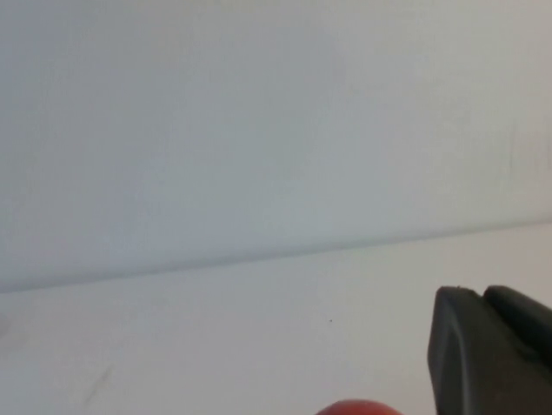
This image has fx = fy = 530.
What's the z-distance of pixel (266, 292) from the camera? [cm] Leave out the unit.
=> 69.8
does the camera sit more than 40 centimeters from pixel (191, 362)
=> yes
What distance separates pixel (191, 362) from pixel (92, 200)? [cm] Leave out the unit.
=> 33.8
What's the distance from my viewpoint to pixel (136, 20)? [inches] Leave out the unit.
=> 27.2
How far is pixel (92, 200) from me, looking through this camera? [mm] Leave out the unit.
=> 778
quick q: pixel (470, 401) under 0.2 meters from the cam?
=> yes
